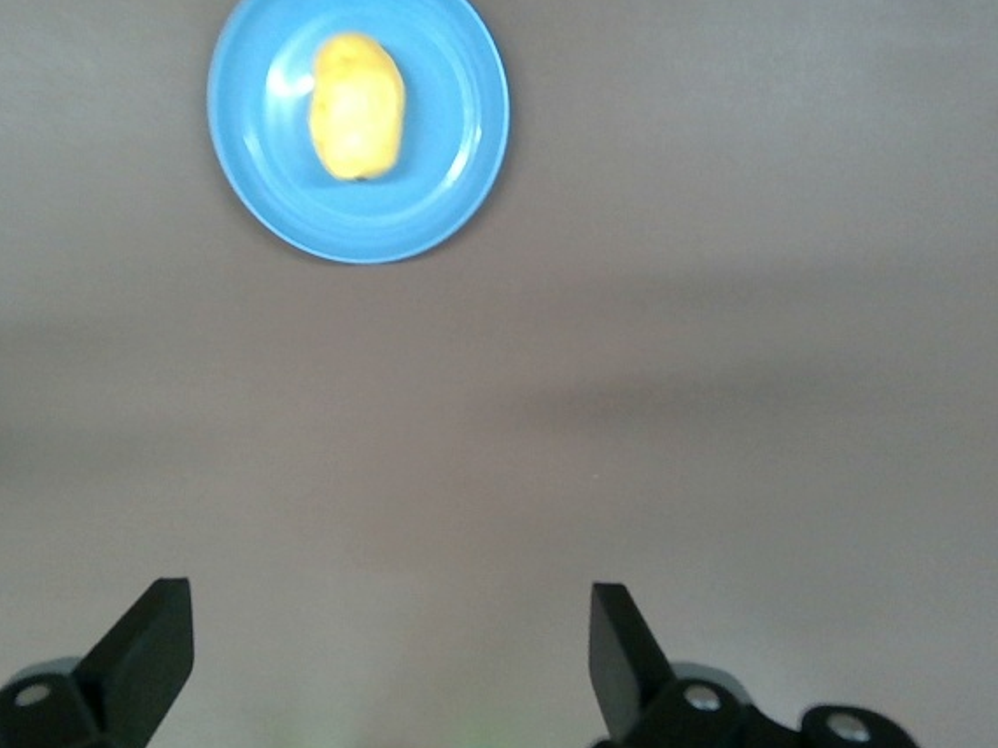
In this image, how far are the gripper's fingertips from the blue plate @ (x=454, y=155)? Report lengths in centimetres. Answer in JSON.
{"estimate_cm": 36.7}
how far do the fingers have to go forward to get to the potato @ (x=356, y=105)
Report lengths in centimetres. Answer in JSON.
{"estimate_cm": 27.8}
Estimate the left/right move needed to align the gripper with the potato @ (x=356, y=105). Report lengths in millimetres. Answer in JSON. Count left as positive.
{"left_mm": 40}
